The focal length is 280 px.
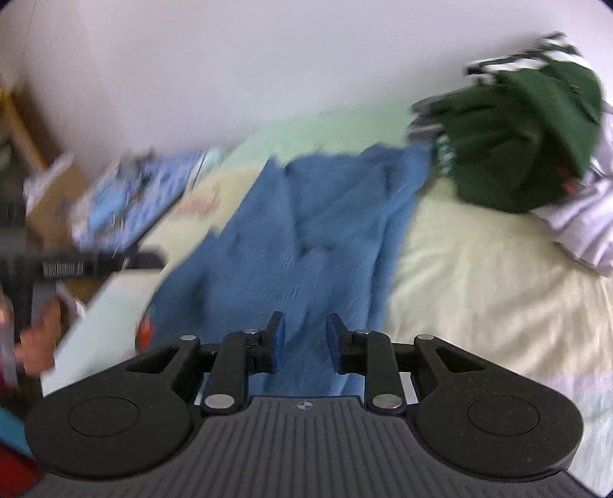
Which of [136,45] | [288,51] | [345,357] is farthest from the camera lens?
[136,45]

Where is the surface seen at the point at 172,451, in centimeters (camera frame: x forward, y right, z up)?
(4.0, -2.5, -3.7)

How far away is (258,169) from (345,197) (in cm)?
22.8

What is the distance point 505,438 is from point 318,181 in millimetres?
362

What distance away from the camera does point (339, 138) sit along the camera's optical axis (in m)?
0.476

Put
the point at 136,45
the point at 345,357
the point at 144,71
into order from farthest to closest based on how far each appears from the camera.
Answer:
1. the point at 144,71
2. the point at 136,45
3. the point at 345,357

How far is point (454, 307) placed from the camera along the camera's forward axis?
0.195 m

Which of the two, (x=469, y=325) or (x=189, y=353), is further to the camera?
(x=469, y=325)

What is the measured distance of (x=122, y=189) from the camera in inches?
28.98

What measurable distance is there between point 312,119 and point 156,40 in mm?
542

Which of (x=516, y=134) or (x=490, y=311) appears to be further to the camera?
(x=516, y=134)

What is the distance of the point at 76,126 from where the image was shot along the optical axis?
108.3 cm

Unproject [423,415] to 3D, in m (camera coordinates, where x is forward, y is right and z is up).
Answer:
(0.051, 0.026, -0.035)

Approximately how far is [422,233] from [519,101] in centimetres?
20.4

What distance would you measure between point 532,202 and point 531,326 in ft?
0.427

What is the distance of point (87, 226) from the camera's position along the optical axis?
0.687m

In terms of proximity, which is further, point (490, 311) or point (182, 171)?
point (182, 171)

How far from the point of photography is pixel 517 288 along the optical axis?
182 millimetres

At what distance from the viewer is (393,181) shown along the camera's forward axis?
0.963 feet

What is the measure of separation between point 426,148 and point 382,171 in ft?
0.205

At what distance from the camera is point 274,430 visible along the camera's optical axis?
0.161 ft

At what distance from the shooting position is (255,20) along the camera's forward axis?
46.8 cm

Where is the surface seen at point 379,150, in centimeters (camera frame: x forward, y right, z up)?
(37.5, 10.3, 14.3)
